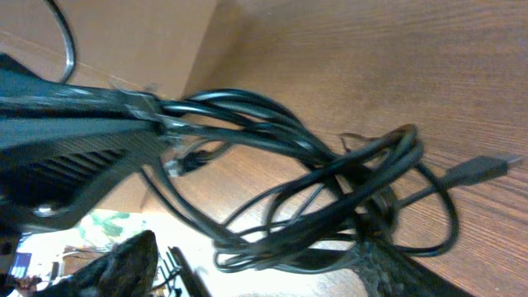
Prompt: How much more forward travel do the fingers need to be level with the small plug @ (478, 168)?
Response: 13.0cm.

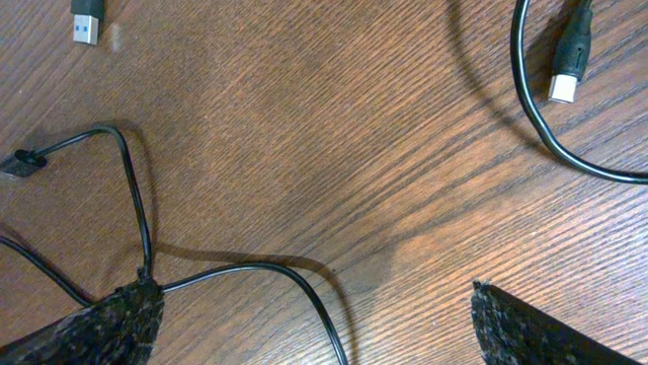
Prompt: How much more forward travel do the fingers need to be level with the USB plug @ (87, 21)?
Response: 10.7cm.

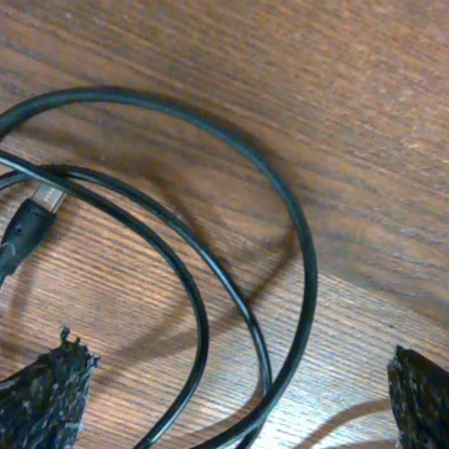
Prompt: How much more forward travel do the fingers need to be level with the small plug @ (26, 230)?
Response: 3.2cm.

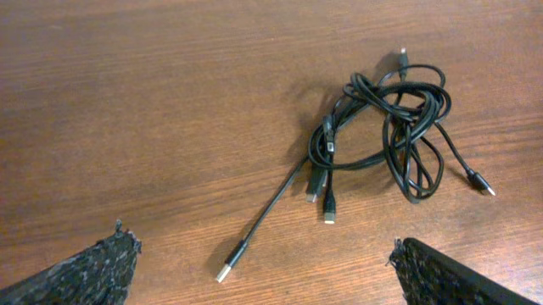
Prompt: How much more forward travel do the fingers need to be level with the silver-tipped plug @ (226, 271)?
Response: 7.6cm.

